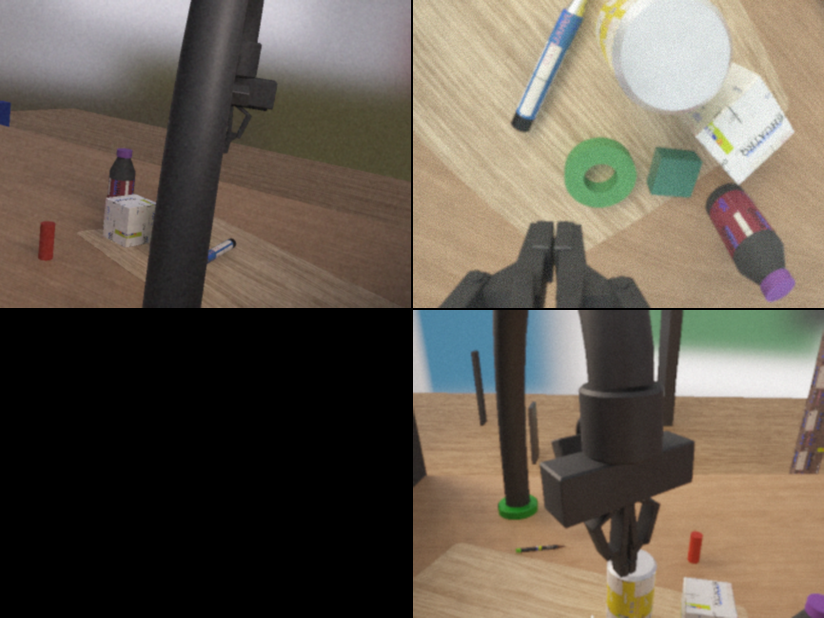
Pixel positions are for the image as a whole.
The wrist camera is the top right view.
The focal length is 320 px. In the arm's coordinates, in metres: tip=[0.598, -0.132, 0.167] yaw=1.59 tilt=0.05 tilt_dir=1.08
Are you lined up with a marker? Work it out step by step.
Marker: pixel (551, 61)
Going straight down, the gripper lands at: (563, 98)
Gap right in the picture ≈ -0.009 m
Gap up in the picture ≈ 0.037 m
Picture right, in the arm's axes = (cos(yaw), sin(yaw)) = (cos(1.59), sin(1.59)) = (-0.019, 1.000)
Picture up, in the arm's axes = (-sin(yaw), cos(yaw)) = (-1.000, -0.019)
Move = gap right * picture right + gap up * picture up = -0.009 * (-0.019, 1.000) + 0.037 * (-1.000, -0.019) = (-0.037, -0.010) m
Target = tip + move = (0.598, -0.132) + (-0.037, -0.010) = (0.561, -0.142) m
Distance to move = sqrt((-0.037)^2 + (-0.010)^2) = 0.038 m
Lined up (within 0.02 m)? 0.038 >= 0.02, so no
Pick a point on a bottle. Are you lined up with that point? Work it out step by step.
Bottle: pixel (749, 241)
Going straight down, the gripper lands at: (563, 98)
Gap right in the picture ≈ 0.168 m
Gap up in the picture ≈ -0.103 m
Picture right, in the arm's axes = (cos(yaw), sin(yaw)) = (cos(1.59), sin(1.59)) = (-0.019, 1.000)
Picture up, in the arm's axes = (-sin(yaw), cos(yaw)) = (-1.000, -0.019)
Move = gap right * picture right + gap up * picture up = 0.168 * (-0.019, 1.000) + (-0.103) * (-1.000, -0.019) = (0.100, 0.170) m
Target = tip + move = (0.598, -0.132) + (0.100, 0.170) = (0.698, 0.038) m
Distance to move = sqrt(0.100^2 + 0.170^2) = 0.197 m
Lined up (within 0.02 m)? 0.197 >= 0.02, so no
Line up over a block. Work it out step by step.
Block: pixel (674, 172)
Going straight down, the gripper lands at: (563, 98)
Gap right in the picture ≈ 0.104 m
Gap up in the picture ≈ -0.065 m
Picture right, in the arm's axes = (cos(yaw), sin(yaw)) = (cos(1.59), sin(1.59)) = (-0.019, 1.000)
Picture up, in the arm's axes = (-sin(yaw), cos(yaw)) = (-1.000, -0.019)
Move = gap right * picture right + gap up * picture up = 0.104 * (-0.019, 1.000) + (-0.065) * (-1.000, -0.019) = (0.063, 0.105) m
Target = tip + move = (0.598, -0.132) + (0.063, 0.105) = (0.661, -0.027) m
Distance to move = sqrt(0.063^2 + 0.105^2) = 0.122 m
Lined up to begin with (within 0.02 m)? 0.122 >= 0.02, so no
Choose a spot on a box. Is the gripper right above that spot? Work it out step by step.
Box: pixel (740, 123)
Going straight down, the gripper lands at: (563, 98)
Gap right in the picture ≈ 0.134 m
Gap up in the picture ≈ 0.004 m
Picture right, in the arm's axes = (cos(yaw), sin(yaw)) = (cos(1.59), sin(1.59)) = (-0.019, 1.000)
Picture up, in the arm's axes = (-sin(yaw), cos(yaw)) = (-1.000, -0.019)
Move = gap right * picture right + gap up * picture up = 0.134 * (-0.019, 1.000) + 0.004 * (-1.000, -0.019) = (-0.007, 0.134) m
Target = tip + move = (0.598, -0.132) + (-0.007, 0.134) = (0.591, 0.002) m
Distance to move = sqrt((-0.007)^2 + 0.134^2) = 0.134 m
Lined up (within 0.02 m)? 0.134 >= 0.02, so no
